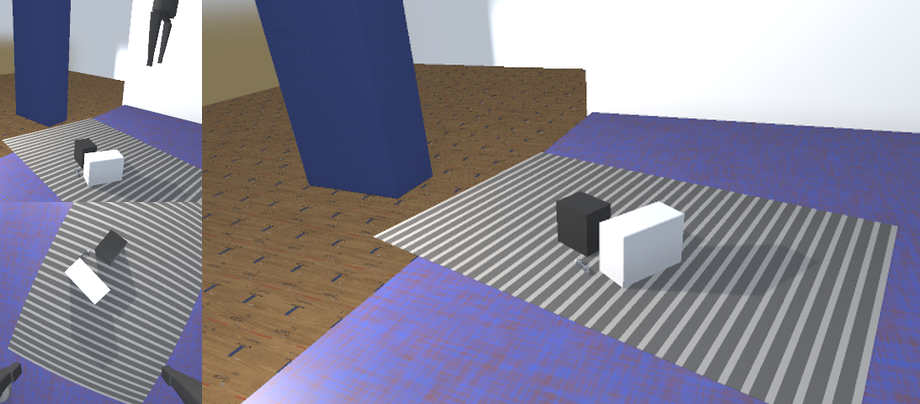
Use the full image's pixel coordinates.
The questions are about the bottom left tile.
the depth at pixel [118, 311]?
14.9 inches.
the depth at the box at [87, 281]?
12.6 inches.
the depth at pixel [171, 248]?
14.8 inches.
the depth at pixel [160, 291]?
14.9 inches.
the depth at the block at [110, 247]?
12.8 inches.
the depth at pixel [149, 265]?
14.8 inches.
